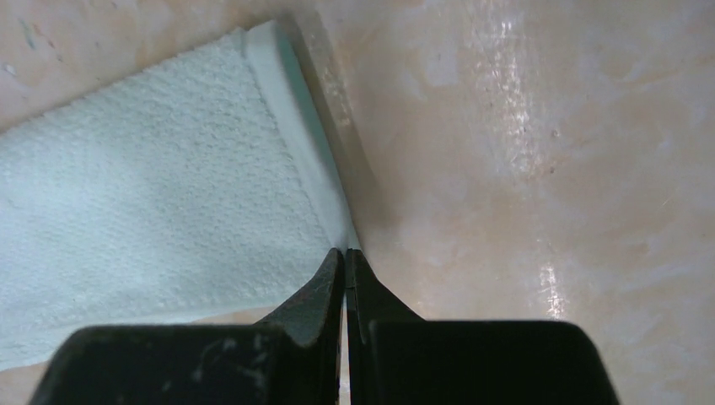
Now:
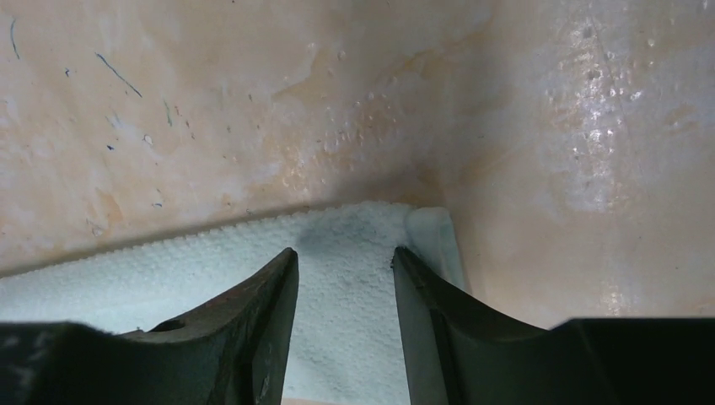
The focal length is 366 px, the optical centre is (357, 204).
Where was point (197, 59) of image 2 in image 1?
out of view
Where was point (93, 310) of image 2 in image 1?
out of view
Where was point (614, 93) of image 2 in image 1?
out of view
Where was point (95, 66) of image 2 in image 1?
out of view
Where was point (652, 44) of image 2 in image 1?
out of view
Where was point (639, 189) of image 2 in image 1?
[481, 55]
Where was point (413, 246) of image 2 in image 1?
moved
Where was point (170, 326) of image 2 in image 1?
on the gripper
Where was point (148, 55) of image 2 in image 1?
out of view
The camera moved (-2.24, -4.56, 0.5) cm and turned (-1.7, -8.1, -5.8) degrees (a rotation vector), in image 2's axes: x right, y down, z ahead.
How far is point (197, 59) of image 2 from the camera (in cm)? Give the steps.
In image 1: out of view, so can't triangulate
Estimated depth ~ 13.8 cm
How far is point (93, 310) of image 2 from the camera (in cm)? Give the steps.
In image 1: out of view, so can't triangulate
Estimated depth ~ 23.8 cm
